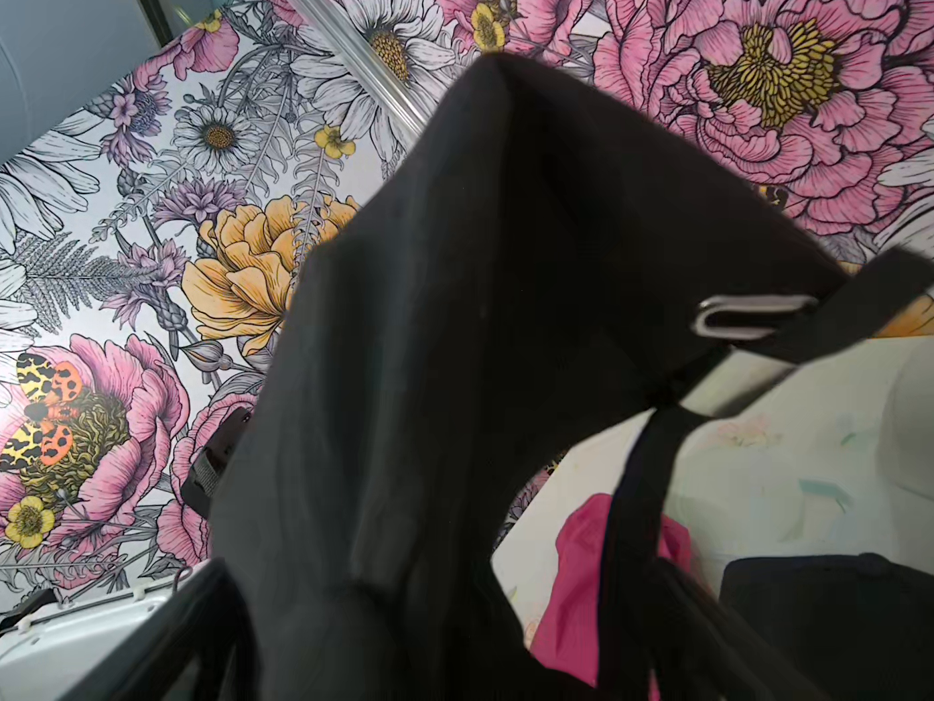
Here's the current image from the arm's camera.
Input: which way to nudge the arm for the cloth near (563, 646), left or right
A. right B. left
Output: A. right
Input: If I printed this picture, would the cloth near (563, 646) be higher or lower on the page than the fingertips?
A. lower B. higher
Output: A. lower
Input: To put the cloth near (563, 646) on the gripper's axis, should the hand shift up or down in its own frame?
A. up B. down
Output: B. down
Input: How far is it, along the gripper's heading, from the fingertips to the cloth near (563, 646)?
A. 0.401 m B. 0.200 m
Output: B. 0.200 m
